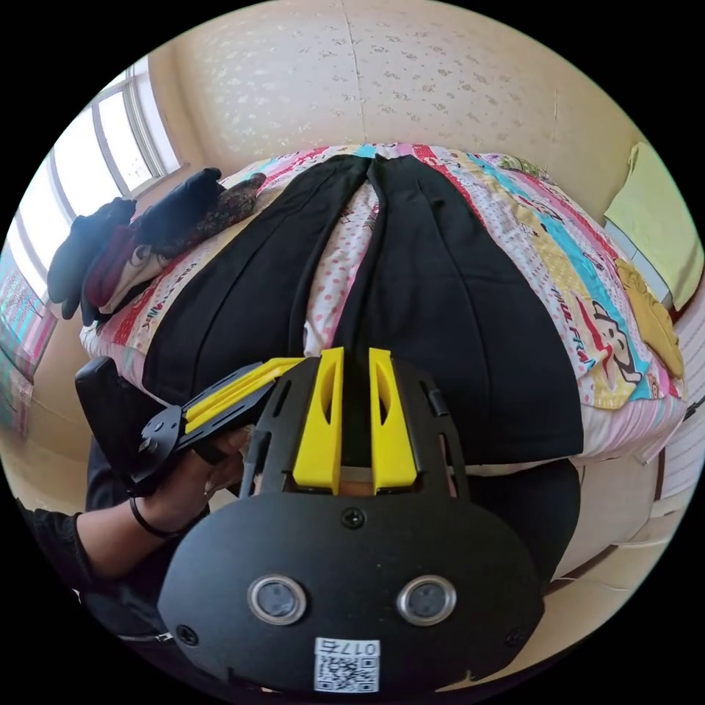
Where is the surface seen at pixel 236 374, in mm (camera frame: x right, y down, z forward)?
(-123, 16, 195)

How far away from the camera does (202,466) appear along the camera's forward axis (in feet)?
0.455

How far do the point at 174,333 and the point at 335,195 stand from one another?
47.6 centimetres

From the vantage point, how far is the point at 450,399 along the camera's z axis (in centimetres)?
16.8

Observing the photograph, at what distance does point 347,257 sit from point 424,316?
168 mm

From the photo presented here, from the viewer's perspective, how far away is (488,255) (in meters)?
0.255

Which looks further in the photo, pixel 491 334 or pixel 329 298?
pixel 329 298

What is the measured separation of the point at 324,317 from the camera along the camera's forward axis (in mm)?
229

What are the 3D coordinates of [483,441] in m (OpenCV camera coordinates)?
(0.115, 0.073, 0.151)

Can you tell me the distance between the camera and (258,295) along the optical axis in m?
0.251

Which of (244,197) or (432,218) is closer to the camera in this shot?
(432,218)

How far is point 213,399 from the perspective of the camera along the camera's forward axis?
0.530 ft

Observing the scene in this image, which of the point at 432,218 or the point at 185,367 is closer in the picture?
the point at 185,367

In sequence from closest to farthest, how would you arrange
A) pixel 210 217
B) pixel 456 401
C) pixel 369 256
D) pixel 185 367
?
1. pixel 456 401
2. pixel 185 367
3. pixel 369 256
4. pixel 210 217

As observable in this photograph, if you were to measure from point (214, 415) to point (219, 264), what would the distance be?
29.9cm

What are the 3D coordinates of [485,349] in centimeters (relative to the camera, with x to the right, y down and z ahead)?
(13.5, -0.9, 18.5)

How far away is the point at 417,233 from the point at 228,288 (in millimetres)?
322

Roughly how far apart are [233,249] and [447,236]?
400 mm

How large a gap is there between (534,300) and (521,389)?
0.135m

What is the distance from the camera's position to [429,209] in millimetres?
348

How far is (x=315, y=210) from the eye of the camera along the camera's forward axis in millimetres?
393

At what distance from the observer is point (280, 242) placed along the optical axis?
318 millimetres

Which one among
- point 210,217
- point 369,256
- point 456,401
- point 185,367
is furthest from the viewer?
point 210,217
